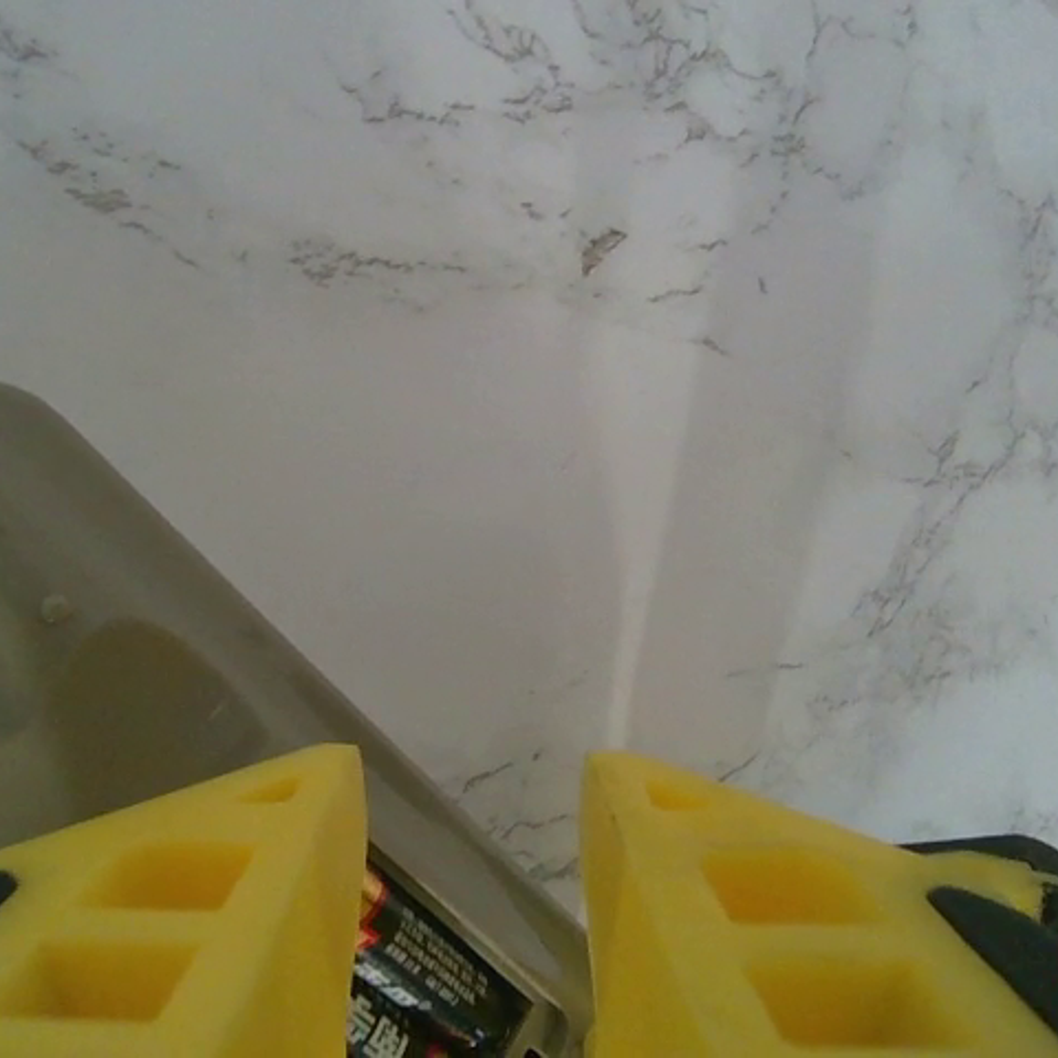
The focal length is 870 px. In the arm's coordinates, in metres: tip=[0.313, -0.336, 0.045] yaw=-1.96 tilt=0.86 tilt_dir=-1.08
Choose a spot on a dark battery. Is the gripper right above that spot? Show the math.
Dark battery: at (428, 1001)
Spot straight below the gripper: (397, 772)
Gap right in the image ≈ 0.004 m
Gap up in the image ≈ -0.028 m
Image right, in the arm's axes = (cos(yaw), sin(yaw)) = (cos(-1.96), sin(-1.96)) = (-0.379, -0.925)
Image up, in the arm's axes = (-sin(yaw), cos(yaw)) = (0.925, -0.379)
Move = gap right × image right + gap up × image up = 0.004 × (-0.379, -0.925) + (-0.028) × (0.925, -0.379) = (-0.027, 0.007) m
New position = tip + move = (0.313, -0.336) + (-0.027, 0.007) = (0.286, -0.329) m
Length of the move = √((-0.027)² + 0.007²) = 0.028 m
Lined up (within 0.02 m)? 0.028 ≥ 0.02, so no
